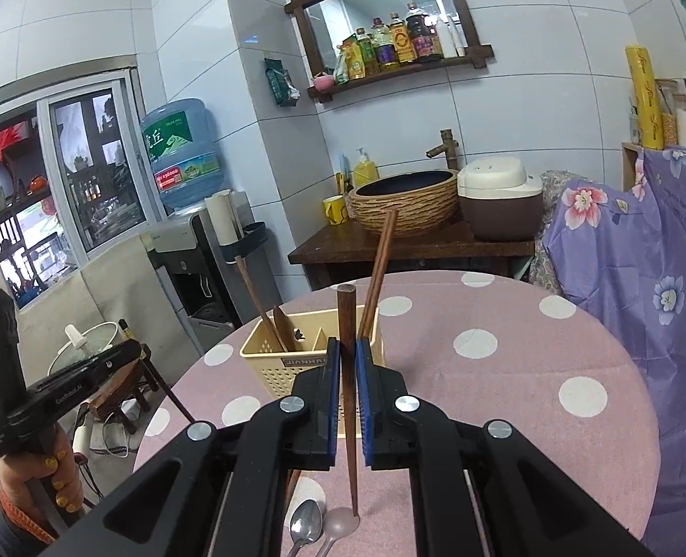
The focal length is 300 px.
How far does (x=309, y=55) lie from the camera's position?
1.031 metres

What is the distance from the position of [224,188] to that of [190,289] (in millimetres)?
424

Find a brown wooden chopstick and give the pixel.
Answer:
(349, 423)

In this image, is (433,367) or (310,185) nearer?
(433,367)

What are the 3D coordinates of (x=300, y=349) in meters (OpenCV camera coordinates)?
(-0.050, 0.085, 0.348)

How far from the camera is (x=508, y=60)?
29.49 inches

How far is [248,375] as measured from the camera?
1.628ft

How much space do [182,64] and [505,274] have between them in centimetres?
142.7

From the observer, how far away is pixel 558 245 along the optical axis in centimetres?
59.8

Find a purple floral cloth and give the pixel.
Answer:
(664, 267)

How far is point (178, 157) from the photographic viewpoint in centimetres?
84.2

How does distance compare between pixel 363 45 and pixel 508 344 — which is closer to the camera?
pixel 508 344

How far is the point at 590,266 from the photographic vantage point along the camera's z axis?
538 millimetres

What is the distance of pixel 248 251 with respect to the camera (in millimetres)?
963

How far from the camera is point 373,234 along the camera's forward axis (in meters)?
0.980

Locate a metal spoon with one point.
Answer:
[305,528]

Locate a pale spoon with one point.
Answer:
(339,523)

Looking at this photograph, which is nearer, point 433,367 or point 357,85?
point 433,367

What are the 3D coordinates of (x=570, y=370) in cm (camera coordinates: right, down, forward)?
(30.6, 12.8, 30.5)

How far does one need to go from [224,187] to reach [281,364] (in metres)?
0.970

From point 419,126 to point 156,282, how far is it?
1222mm
